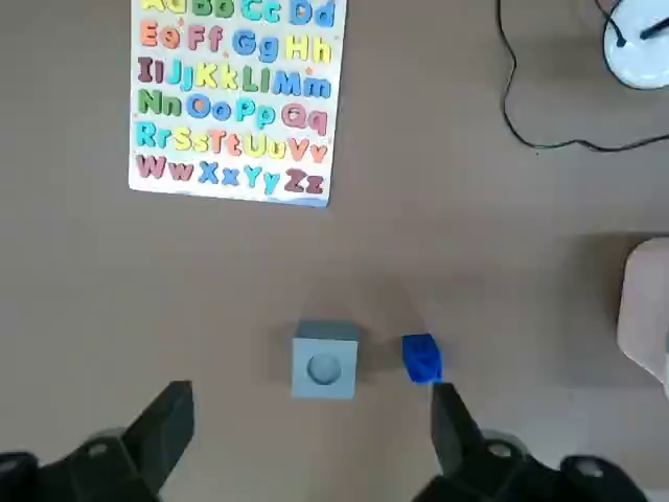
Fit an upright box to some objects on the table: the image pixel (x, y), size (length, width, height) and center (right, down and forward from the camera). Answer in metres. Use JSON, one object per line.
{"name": "light blue cube", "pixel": [324, 352], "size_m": [0.096, 0.089, 0.075], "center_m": [-0.013, 0.160, 0.614]}

